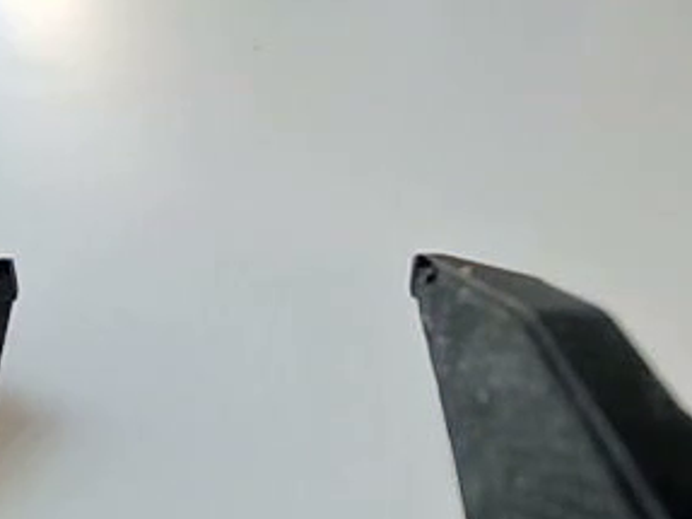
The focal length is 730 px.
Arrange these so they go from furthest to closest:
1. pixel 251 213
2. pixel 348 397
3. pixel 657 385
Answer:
1. pixel 251 213
2. pixel 348 397
3. pixel 657 385

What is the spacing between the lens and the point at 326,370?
0.738ft

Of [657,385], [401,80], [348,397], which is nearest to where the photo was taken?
[657,385]

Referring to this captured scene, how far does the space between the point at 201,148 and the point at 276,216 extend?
2.35 inches

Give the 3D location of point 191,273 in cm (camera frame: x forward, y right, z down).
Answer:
(25.5, -5.5, 0.5)

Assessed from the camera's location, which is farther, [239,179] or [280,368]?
[239,179]

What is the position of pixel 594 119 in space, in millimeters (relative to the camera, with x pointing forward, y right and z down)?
(336, 106, -61)

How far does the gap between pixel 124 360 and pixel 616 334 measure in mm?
178

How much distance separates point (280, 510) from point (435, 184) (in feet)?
0.50

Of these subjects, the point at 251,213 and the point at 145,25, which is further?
the point at 145,25

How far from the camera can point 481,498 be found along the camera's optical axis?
0.09 meters

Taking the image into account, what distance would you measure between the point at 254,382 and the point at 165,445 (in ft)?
0.11

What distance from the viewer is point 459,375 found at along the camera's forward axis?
0.310 ft

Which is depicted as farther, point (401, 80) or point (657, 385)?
point (401, 80)

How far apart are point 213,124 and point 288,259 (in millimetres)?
101

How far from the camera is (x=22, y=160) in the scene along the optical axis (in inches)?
12.11

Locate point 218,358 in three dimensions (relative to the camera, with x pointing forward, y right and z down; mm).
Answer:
(227, -40, 31)

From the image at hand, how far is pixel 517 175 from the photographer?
304 mm

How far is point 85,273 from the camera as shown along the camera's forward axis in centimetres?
25.4

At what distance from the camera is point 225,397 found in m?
0.21

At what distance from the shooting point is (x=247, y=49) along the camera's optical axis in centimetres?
38.9

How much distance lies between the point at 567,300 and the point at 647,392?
1.5 centimetres

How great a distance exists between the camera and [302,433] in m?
0.21
